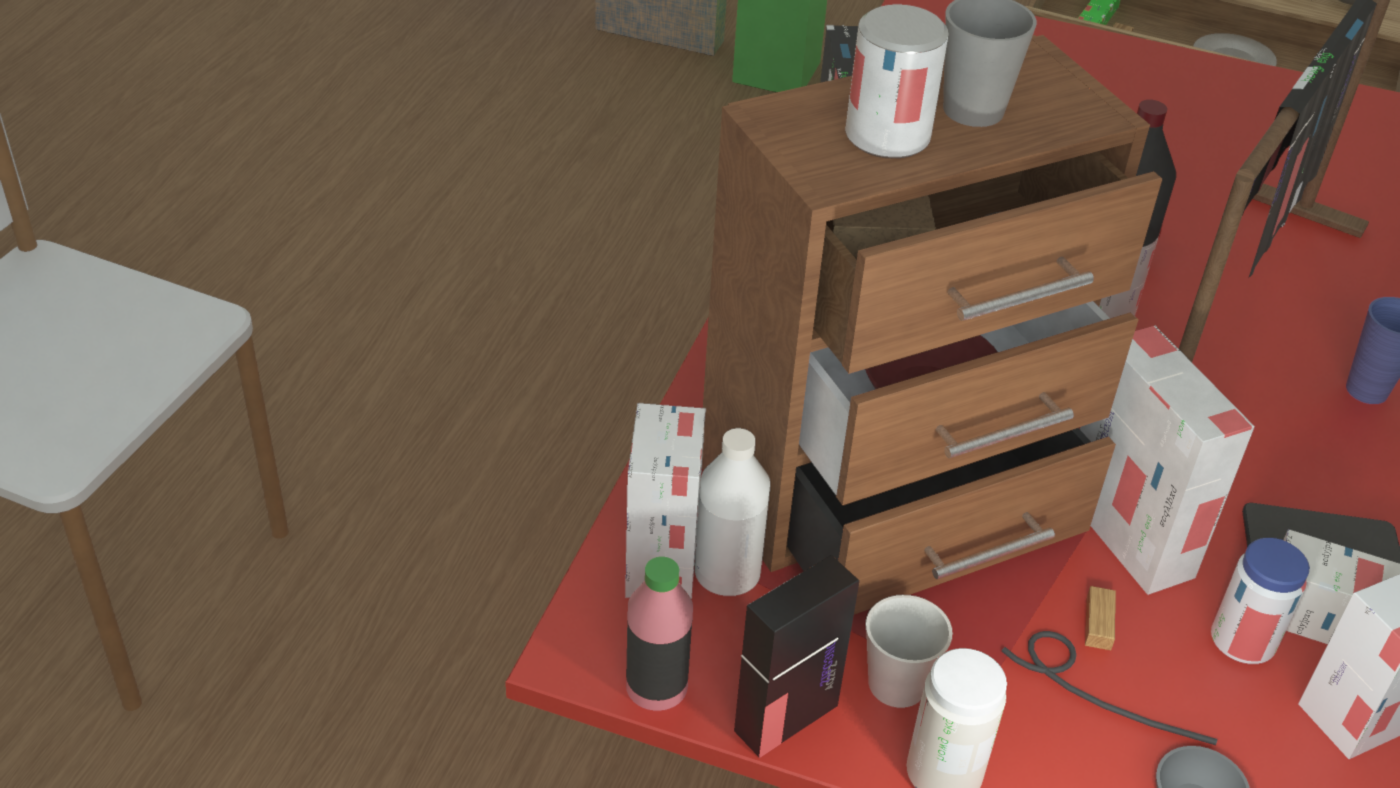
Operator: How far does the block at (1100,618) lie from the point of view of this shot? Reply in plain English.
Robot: 1.56 m or so.
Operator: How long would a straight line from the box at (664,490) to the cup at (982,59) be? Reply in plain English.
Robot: Close to 0.48 m.
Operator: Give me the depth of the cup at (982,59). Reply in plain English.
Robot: Depth: 1.35 m.
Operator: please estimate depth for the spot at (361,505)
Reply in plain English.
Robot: Around 2.69 m.
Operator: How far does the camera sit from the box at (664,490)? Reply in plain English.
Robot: It's 1.47 m away.
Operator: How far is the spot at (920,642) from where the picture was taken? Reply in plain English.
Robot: The depth is 1.51 m.
